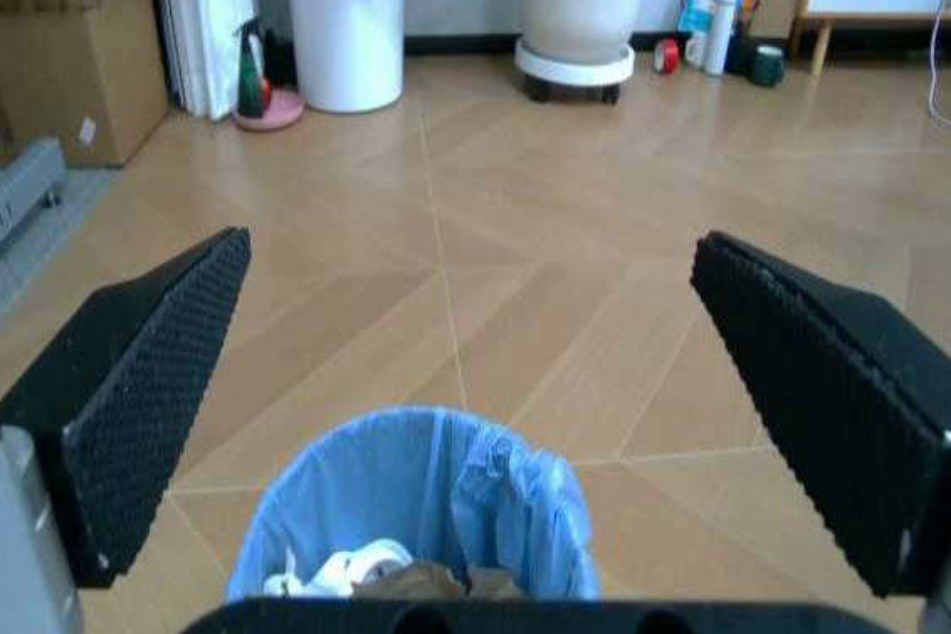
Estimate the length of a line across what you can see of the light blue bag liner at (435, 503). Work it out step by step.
Real size ≈ 26.5 cm
Edges: (260, 505), (584, 502)
Apparent size = sqrt((584 - 260)^2 + (505 - 502)^2) = 324 px
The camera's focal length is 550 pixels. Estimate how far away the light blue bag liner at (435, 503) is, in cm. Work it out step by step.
Depth = focal length * real size / apparent size = 550 * 26.5 / 324 = 45.0 cm
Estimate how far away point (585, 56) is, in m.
1.701
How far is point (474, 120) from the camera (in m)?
1.681
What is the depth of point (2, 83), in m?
1.304
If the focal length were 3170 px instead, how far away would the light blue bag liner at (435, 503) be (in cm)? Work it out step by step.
Depth = focal length * real size / apparent size = 3170 * 26.5 / 324 = 259.3 cm
